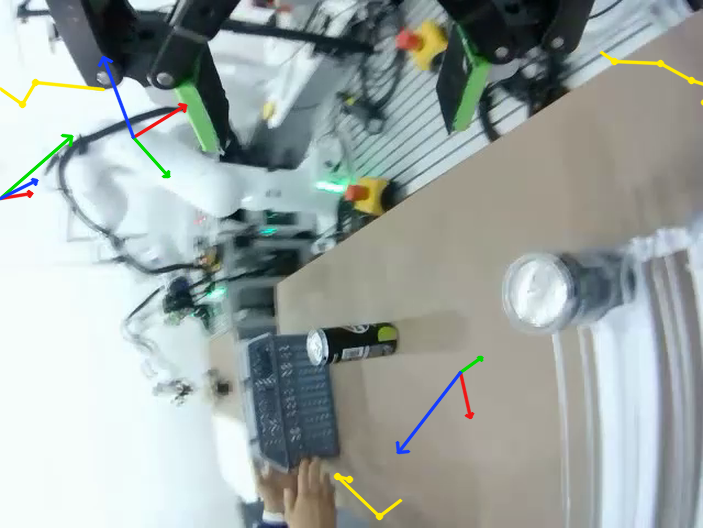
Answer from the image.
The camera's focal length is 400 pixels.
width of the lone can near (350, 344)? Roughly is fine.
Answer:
Roughly 5 cm.
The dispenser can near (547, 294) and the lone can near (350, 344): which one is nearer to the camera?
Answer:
The dispenser can.
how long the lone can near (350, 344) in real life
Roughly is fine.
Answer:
Roughly 15 cm.
